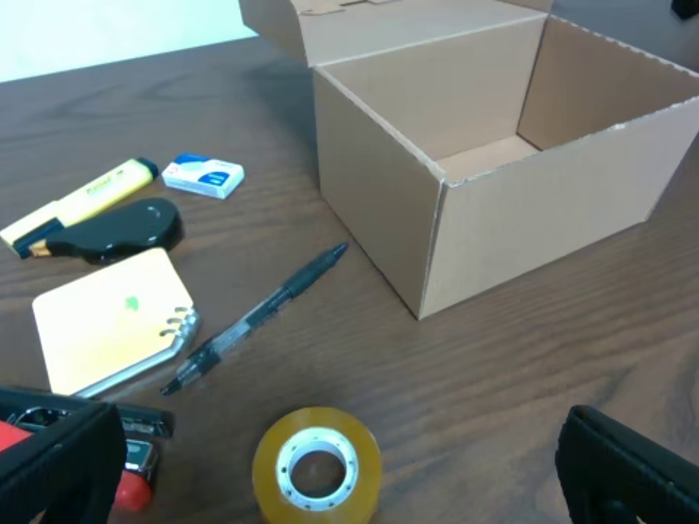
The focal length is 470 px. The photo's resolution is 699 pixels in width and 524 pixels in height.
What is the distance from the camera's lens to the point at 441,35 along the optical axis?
1.056 feet

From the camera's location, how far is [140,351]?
247 millimetres

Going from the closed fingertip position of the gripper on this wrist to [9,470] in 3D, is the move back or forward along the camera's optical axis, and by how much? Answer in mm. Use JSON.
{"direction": "back", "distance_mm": 31}

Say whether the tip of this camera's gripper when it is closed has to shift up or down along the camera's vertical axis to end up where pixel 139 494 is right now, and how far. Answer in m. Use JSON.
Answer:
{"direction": "down", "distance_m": 0.065}

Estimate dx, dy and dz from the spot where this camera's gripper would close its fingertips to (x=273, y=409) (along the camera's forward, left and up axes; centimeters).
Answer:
(14.3, 3.6, -4.1)

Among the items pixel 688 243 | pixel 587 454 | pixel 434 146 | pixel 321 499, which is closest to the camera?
pixel 587 454

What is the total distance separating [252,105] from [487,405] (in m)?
0.35

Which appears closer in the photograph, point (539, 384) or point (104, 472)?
point (104, 472)

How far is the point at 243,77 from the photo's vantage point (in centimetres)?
49.6

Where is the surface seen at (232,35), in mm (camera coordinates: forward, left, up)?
(570, 143, 276)

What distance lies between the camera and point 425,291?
0.853 ft

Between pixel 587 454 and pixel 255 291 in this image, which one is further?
pixel 255 291

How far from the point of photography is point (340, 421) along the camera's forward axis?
216 millimetres

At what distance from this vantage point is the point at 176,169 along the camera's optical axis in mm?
357

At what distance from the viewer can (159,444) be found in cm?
22.5

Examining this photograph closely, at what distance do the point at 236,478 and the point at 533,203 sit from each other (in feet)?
0.66

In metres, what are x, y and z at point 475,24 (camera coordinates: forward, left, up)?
(0.336, -0.089, 0.169)

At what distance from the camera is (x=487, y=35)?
1.086ft

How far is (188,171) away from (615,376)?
31.2 centimetres

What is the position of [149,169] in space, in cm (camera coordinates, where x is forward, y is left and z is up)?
(36.2, 15.6, 7.2)

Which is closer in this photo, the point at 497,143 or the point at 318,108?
the point at 318,108

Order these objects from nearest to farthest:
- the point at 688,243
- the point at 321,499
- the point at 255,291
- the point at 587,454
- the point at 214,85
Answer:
the point at 587,454
the point at 321,499
the point at 255,291
the point at 688,243
the point at 214,85

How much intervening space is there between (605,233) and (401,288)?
148 mm

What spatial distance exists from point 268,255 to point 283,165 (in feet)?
0.34

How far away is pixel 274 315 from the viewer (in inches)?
11.01

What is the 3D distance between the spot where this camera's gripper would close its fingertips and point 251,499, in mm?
141

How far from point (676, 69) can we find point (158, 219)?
1.080ft
